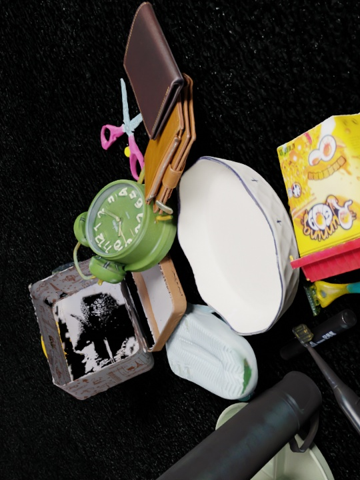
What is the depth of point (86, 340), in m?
0.949
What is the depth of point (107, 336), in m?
0.801
